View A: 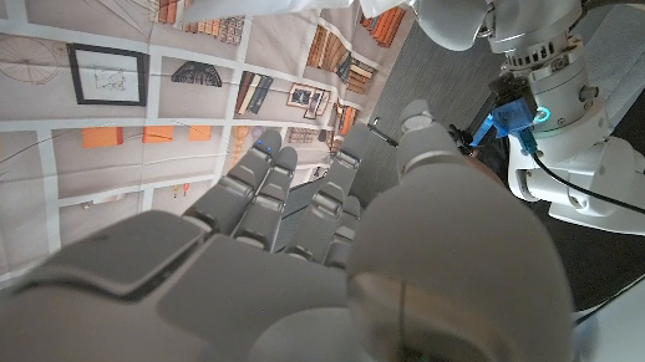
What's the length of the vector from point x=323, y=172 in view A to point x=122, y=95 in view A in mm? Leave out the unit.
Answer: 841
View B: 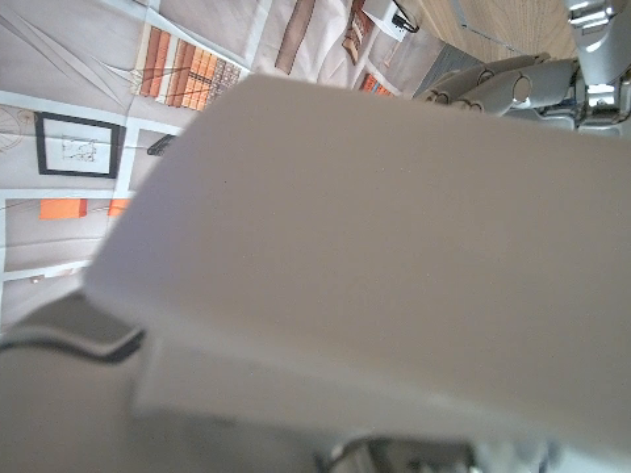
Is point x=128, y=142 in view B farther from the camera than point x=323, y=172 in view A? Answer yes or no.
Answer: no
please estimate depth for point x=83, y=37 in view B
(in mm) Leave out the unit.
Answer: 418
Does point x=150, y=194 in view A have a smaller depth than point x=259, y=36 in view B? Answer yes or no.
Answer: no
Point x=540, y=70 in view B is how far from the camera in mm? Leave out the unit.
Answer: 165
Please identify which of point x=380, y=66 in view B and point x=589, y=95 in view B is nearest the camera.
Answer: point x=589, y=95 in view B
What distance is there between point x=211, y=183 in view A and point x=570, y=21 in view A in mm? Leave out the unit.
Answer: 805
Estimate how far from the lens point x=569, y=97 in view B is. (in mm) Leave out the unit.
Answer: 175
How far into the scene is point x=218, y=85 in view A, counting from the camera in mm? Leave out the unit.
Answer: 668
